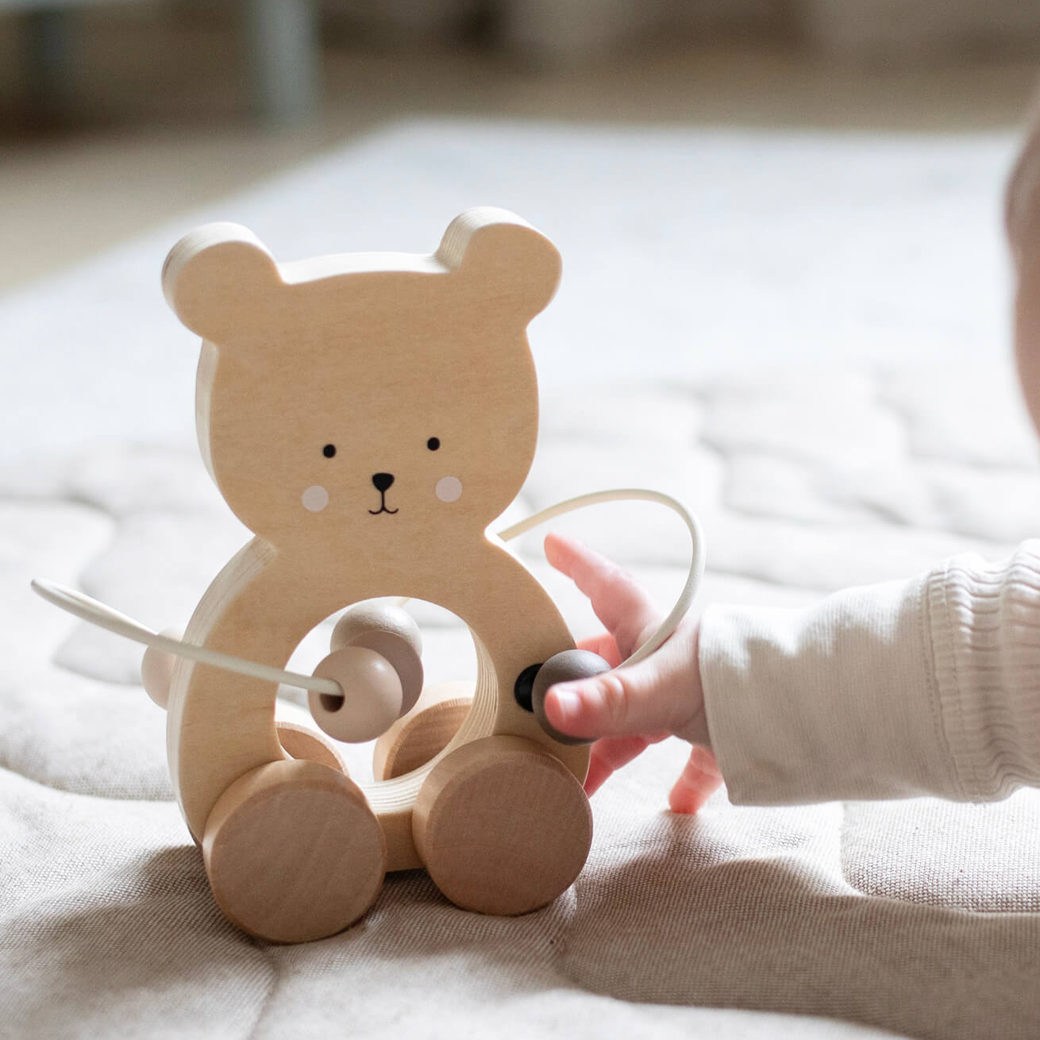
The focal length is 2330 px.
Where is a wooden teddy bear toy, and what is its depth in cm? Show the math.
Location: (346, 524)
Edges: (361, 255), (366, 910)
Size in pixels = √((366 - 361)² + (910 - 255)²) = 655 px
Actual size ≈ 13.8 cm
Depth = focal length × actual size / size in pixels = 2330 × 13.8 / 655 = 49.1 cm
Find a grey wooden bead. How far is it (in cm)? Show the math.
Location: (558, 674)
Edges: (543, 731), (579, 650)
Size in pixels = √((579 - 543)² + (731 - 650)²) = 89 px
Actual size ≈ 1.9 cm
Depth = focal length × actual size / size in pixels = 2330 × 1.9 / 89 = 49.7 cm
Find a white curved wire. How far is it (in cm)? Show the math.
Location: (330, 686)
Edges: (46, 599), (702, 548)
Size in pixels = √((702 - 46)² + (599 - 548)²) = 658 px
Actual size ≈ 14.0 cm
Depth = focal length × actual size / size in pixels = 2330 × 14.0 / 658 = 49.6 cm
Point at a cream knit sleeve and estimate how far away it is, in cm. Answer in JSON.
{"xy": [944, 689], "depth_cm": 52.8}
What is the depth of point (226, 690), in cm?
49.3
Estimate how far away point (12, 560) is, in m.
0.688
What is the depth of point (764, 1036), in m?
0.470
